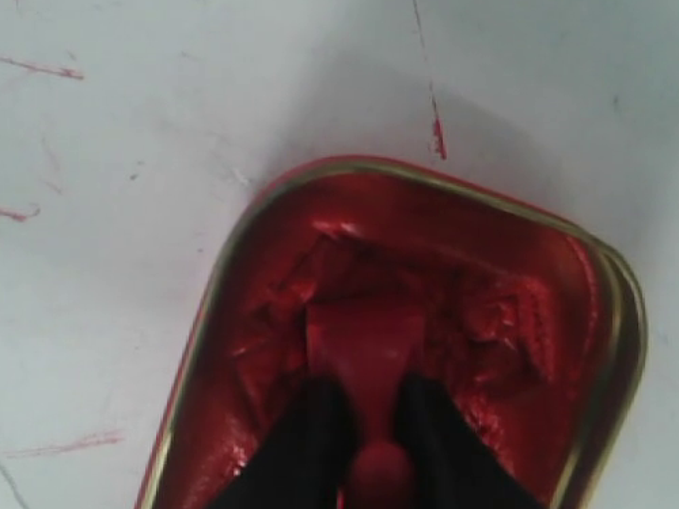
Depth to the surface at (250, 291), please. Measure in cm. Tell me briefly.

That's 13.0cm.

Quick check: how far is the surface at (228, 198) from the surface at (250, 291)? Measure in cm. Tell me briefly.

Approximately 1.8cm.

Compute the depth of the surface at (228, 198) in camera coordinates. Measure in cm. Tell me briefly.

It's roughly 13.0cm from the lens.

What is the distance between the camera and the surface at (185, 68)? Measure in cm. Tell me briefly.

The camera is 12.3cm from the surface at (185, 68).

How far is the surface at (480, 181) from me, looking through this camera? Measure in cm. Tell me briefly.

13.6cm.

Estimate the distance between the camera and the surface at (530, 185). Measure in cm. Tell me briefly.

Somewhere near 13.7cm.

Give the depth of the surface at (626, 208) relative to the camera. Measure in cm. Tell me briefly.

The depth is 14.2cm.

the depth at the surface at (213, 368)? Measure in cm. Tell me briefly.

Close to 13.0cm.

